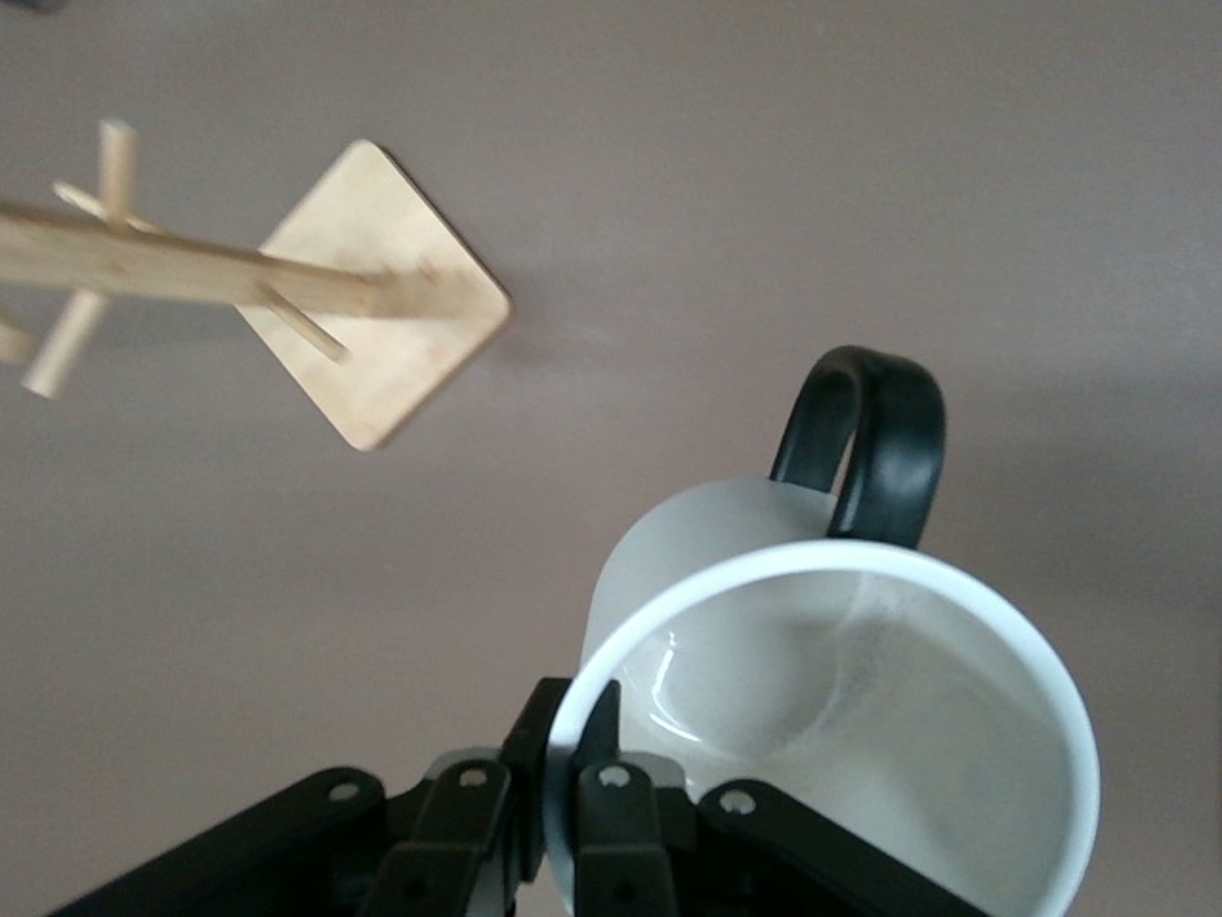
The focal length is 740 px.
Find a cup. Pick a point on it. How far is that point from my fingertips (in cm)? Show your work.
Where the fingertips would meet: at (570, 746), depth: about 16.4 cm
Cup: at (783, 640), depth: about 19.0 cm
Ahead = object depth - fingertip depth = 19.0 - 16.4 = 2.6 cm
Right of the fingertips: about 5.3 cm
Down from the fingertips: about -1.7 cm
Straight-line distance = sqrt(ahead^2 + right^2 + down^2) = sqrt(2.6^2 + 5.3^2 + (-1.7)^2) = 6.1 cm
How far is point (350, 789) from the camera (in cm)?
11.2
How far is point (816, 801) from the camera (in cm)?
18.6
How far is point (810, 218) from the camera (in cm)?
47.1
